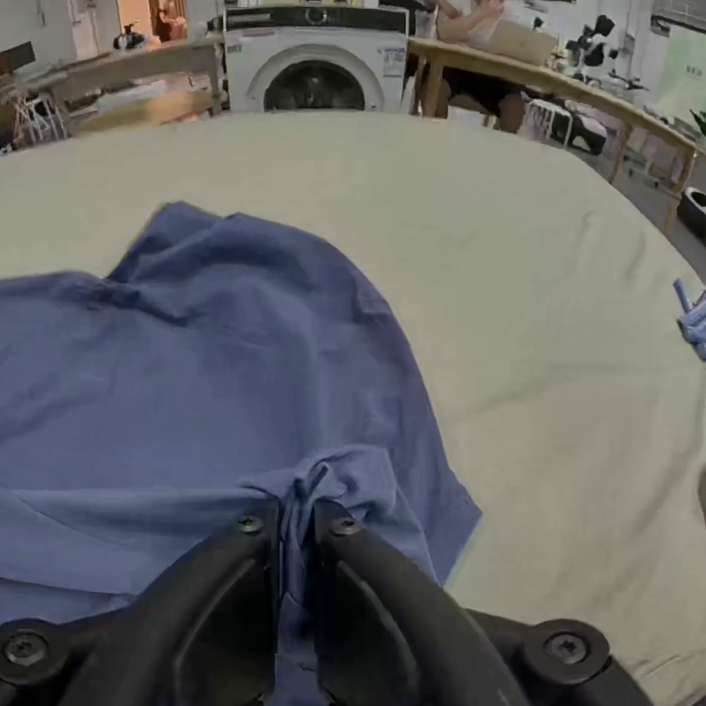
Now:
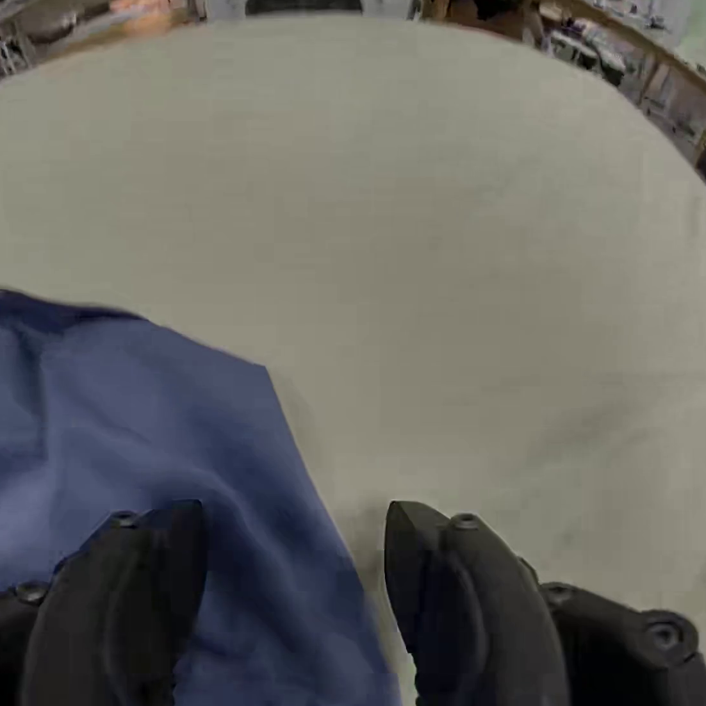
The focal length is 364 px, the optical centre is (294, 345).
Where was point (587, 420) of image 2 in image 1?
[530, 374]
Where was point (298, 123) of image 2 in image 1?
[329, 202]
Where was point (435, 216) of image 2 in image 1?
[423, 262]
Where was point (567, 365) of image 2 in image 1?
[514, 344]
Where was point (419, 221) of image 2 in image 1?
[413, 265]
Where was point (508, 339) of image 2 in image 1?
[472, 329]
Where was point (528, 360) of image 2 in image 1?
[486, 340]
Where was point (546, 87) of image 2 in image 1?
[517, 163]
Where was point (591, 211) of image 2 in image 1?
[539, 254]
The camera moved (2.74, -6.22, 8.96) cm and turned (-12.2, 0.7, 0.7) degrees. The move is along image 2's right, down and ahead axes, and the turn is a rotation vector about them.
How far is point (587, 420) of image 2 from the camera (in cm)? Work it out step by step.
Same point in image 1: (530, 374)
Lens distortion: too large to triangulate
Estimated depth ≈ 12.8 cm
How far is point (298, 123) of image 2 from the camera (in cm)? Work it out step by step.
Same point in image 1: (329, 202)
Lens distortion: too large to triangulate
Estimated depth ≈ 23.8 cm
